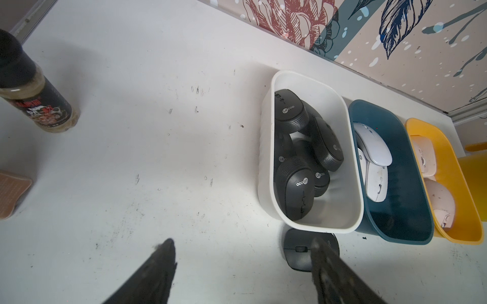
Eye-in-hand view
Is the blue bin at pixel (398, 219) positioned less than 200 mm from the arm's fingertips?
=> no
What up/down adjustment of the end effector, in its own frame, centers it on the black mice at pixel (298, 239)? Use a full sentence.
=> For the arm to point straight at the black mice at pixel (298, 239), its up/down shift in the gripper frame is 141 mm down.
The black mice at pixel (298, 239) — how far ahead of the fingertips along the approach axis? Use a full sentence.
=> Along the gripper's pointing direction, the black mice at pixel (298, 239) lies ahead of the fingertips by 109 mm.
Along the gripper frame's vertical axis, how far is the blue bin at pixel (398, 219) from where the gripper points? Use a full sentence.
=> The TCP, moving up or down in the gripper's own frame to center on the blue bin at pixel (398, 219), needs to go 185 mm down.
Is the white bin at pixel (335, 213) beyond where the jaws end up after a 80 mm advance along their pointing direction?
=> yes
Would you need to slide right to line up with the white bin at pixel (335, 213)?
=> yes
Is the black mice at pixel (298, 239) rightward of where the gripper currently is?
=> yes
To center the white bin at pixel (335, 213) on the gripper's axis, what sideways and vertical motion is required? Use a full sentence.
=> The in-plane displacement from the gripper axis to the white bin at pixel (335, 213) amounts to 156 mm right and 131 mm down.
